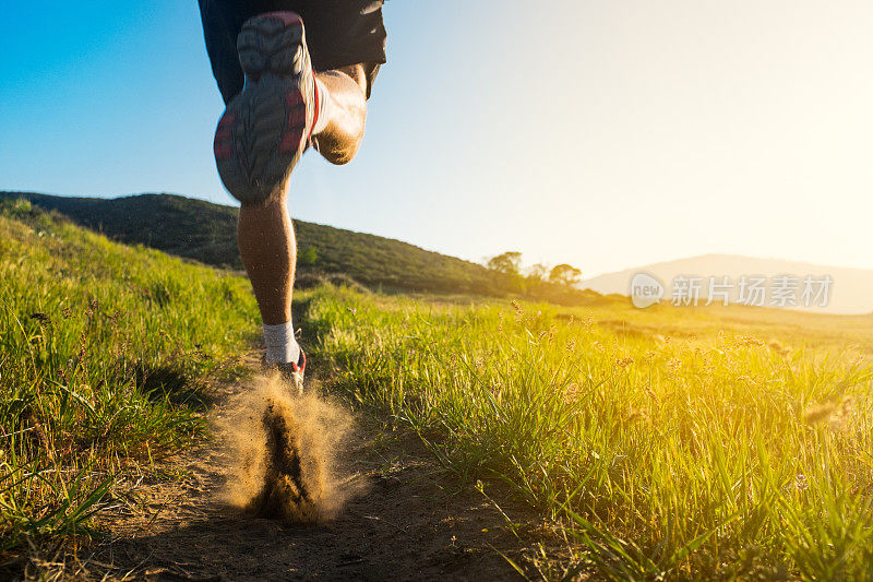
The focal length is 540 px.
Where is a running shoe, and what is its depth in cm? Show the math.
Location: (267, 108)
Edges: (250, 202), (285, 12)
Apparent size = √((285 - 250)² + (202 - 12)²) = 193 px
Physical size ≈ 28.0 cm
Depth = focal length · physical size / apparent size = 540 · 28.0 / 193 = 78.3 cm
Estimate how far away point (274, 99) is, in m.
0.774
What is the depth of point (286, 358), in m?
1.024
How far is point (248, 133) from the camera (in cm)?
75.6
